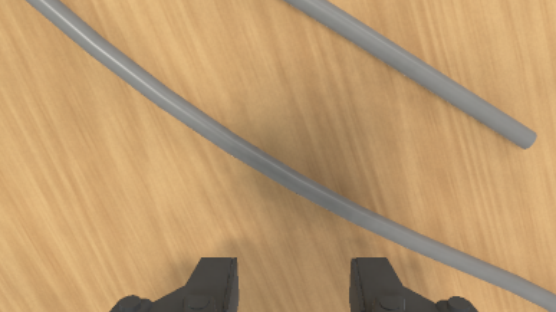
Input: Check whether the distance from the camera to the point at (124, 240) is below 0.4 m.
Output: yes
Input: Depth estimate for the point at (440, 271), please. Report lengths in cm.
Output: 18 cm
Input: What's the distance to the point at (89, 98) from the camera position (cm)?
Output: 16 cm
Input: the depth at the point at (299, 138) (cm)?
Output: 17 cm
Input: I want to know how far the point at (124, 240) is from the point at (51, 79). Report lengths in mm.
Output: 56 mm
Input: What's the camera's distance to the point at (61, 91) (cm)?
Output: 16 cm
